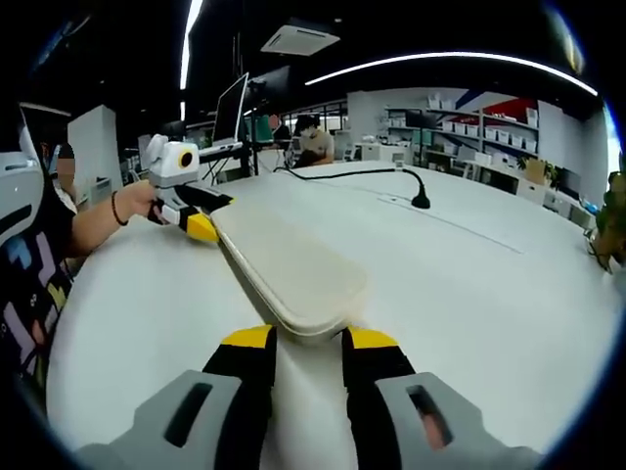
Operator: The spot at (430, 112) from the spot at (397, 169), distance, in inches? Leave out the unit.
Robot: 194.8
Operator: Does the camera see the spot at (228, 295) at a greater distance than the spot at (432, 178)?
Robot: No.
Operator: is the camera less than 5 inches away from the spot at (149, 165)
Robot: No.
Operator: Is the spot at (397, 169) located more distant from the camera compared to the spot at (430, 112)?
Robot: No.
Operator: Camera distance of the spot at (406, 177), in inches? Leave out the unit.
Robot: 23.1
